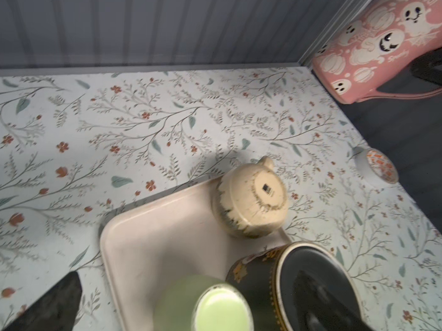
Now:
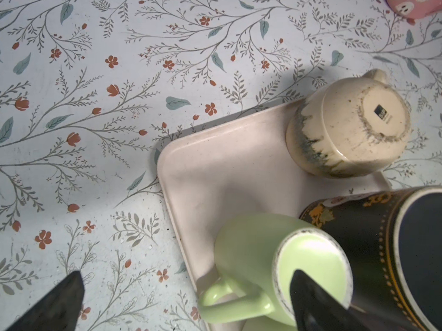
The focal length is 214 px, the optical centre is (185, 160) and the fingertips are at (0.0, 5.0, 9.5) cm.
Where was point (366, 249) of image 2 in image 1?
[265, 296]
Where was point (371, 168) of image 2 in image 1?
[269, 229]
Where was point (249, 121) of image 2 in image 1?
[182, 195]
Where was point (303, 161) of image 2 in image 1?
[225, 226]
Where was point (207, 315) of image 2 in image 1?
out of view
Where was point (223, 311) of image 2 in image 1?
out of view
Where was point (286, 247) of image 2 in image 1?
[201, 303]
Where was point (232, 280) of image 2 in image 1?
out of view
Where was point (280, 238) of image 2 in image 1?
[198, 296]
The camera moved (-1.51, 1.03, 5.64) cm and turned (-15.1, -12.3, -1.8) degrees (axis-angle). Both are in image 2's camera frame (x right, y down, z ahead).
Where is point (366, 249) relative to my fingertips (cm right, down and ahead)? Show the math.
Match in image 1: (265, 296)
Lens distortion: small
Corrected for the turn = (265, 296) rotated by (15.1, 12.3, 1.8) degrees = (305, 239)
Parallax in x = 305 - 366 = -61 px
Pixels from centre = 305 - 185 = 120 px
Depth = (focal length * move right - pixels from centre * move ahead) / parallax = (214 * (-1.51) - 120 * 5.64) / (-61) = (-323.14 - 676.8) / (-61) = -999.94 / (-61) = 16.4 cm
Right of the camera: about 14.0 cm
Down from the camera: about 6.4 cm
From the fingertips = (right, down, depth) - fingertips = (14.0, 6.4, 16.4) - (0.0, 5.0, 9.5) = (14.0, 1.4, 6.9) cm
Between the fingers? no
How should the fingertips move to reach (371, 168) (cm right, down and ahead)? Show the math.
Match in image 1: (269, 229)
Lens distortion: small
Corrected for the turn = (269, 229) rotated by (15.1, 12.3, 1.8) degrees = (320, 178)
Parallax in x = 320 - 371 = -51 px
Pixels from centre = 320 - 185 = 135 px
Depth = (focal length * move right - pixels from centre * move ahead) / parallax = (214 * (-1.51) - 135 * 5.64) / (-51) = (-323.14 - 761.4) / (-51) = -1084.54 / (-51) = 21.3 cm
Right of the camera = (x - centre x) * depth / focal length = (371 - 185) * 21.3 / 214 = 18.5 cm
Down from the camera = (y - centre y) * depth / focal length = (168 - 160) * 21.3 / 214 = 0.8 cm
From the fingertips = (right, down, depth) - fingertips = (18.5, 0.8, 21.3) - (0.0, 5.0, 9.5) = (18.5, -4.2, 11.8) cm
Between the fingers? no
